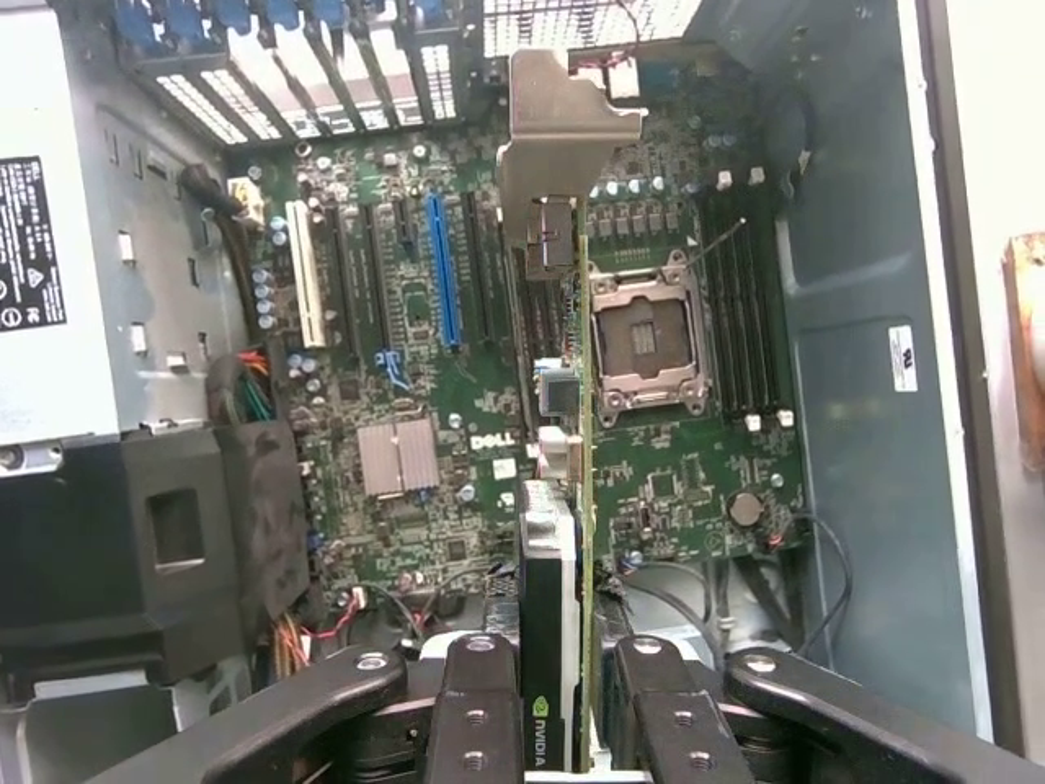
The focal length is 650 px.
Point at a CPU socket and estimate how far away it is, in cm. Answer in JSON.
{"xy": [647, 319], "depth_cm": 39.6}
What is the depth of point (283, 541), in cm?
33.0
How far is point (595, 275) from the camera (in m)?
0.40
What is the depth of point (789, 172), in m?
0.38
